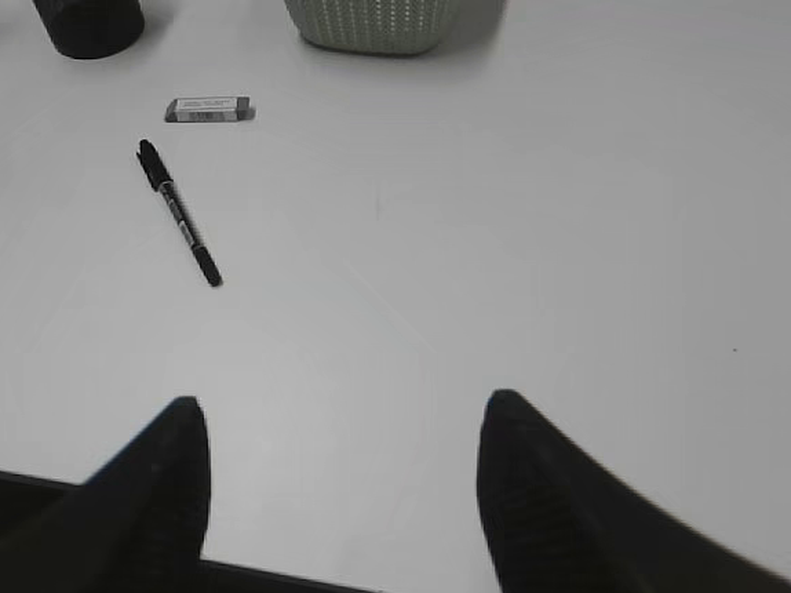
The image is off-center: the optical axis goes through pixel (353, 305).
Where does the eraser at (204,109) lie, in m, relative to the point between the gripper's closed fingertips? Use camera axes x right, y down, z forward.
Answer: (-0.106, -0.168, 0.370)
